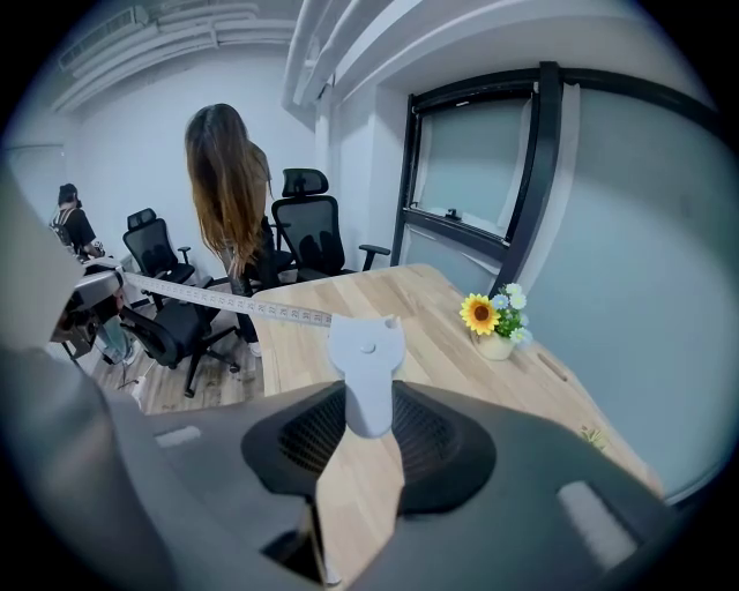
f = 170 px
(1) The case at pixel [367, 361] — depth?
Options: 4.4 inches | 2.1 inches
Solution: 4.4 inches
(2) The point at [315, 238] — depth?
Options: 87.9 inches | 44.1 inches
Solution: 44.1 inches
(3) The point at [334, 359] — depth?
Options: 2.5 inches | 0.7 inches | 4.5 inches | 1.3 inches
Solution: 4.5 inches
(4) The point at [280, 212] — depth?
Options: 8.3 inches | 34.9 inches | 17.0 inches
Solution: 34.9 inches
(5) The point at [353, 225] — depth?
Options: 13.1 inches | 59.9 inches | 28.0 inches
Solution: 59.9 inches
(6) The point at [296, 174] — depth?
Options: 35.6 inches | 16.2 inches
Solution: 35.6 inches
